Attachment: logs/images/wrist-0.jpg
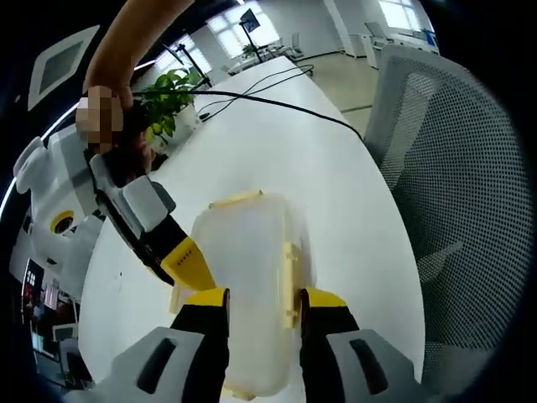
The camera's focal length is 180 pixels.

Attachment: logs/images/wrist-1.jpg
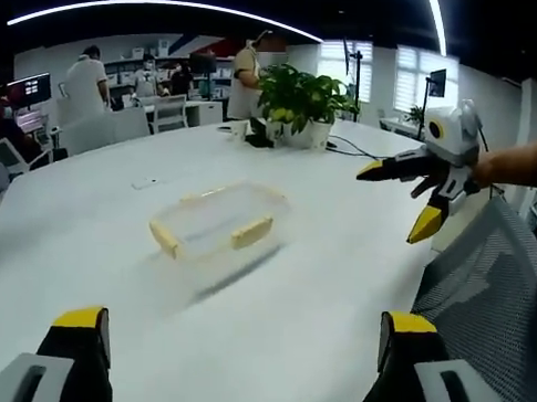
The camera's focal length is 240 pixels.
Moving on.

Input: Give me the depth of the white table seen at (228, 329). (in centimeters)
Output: 21.7 centimetres
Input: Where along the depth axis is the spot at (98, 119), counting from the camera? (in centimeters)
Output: 84.3 centimetres
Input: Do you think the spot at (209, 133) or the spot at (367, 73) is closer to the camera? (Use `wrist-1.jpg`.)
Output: the spot at (209, 133)
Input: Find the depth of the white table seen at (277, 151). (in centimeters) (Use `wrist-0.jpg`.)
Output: 32.0 centimetres
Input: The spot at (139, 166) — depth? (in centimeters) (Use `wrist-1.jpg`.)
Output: 63.0 centimetres
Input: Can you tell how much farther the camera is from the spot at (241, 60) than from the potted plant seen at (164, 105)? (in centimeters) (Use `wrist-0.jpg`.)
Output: 214.4 centimetres
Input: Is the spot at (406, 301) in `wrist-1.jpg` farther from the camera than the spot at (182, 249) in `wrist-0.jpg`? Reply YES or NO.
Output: YES
